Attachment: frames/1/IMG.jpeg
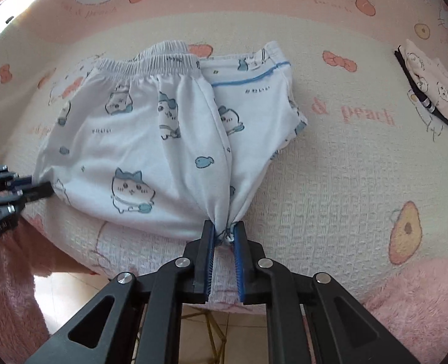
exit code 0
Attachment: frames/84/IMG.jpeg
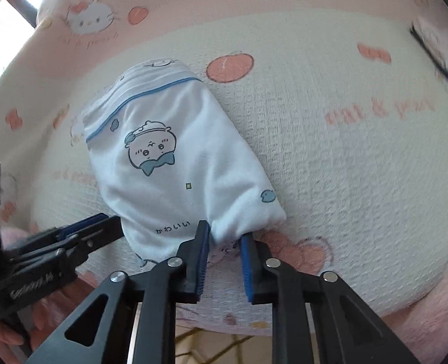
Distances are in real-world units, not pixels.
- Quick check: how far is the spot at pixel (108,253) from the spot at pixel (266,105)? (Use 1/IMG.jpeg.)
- 18.1 centimetres.
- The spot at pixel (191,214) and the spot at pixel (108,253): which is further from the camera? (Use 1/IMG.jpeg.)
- The spot at pixel (108,253).
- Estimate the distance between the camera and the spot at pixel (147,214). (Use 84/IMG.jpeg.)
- 12.2 centimetres.
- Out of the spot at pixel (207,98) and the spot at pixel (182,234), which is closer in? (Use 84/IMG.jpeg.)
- The spot at pixel (182,234).
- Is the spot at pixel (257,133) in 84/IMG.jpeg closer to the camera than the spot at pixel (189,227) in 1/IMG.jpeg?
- No.
